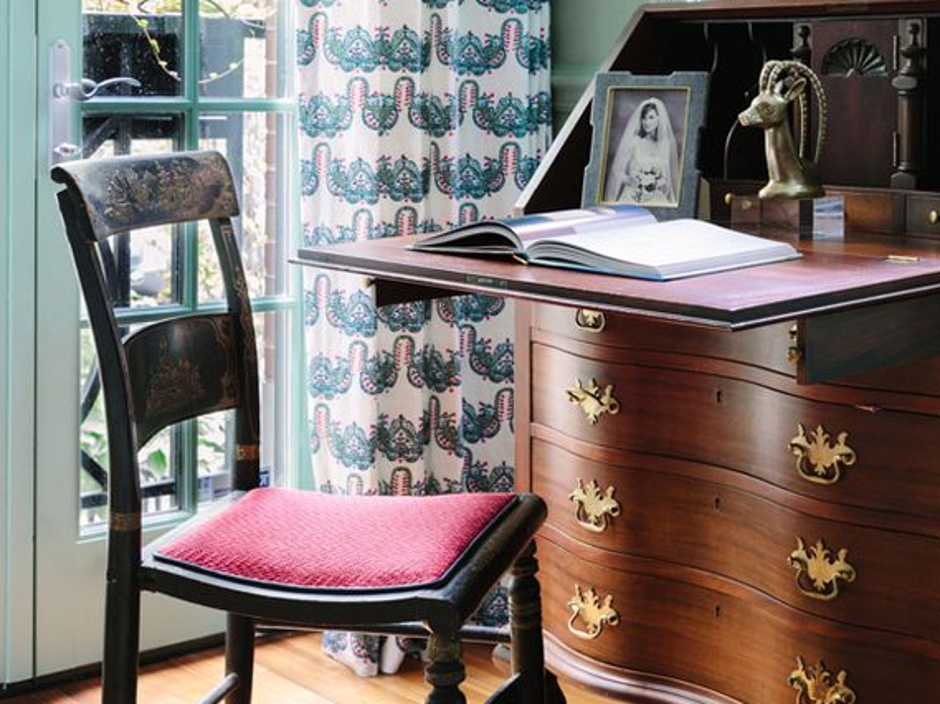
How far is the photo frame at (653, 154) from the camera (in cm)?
221.5
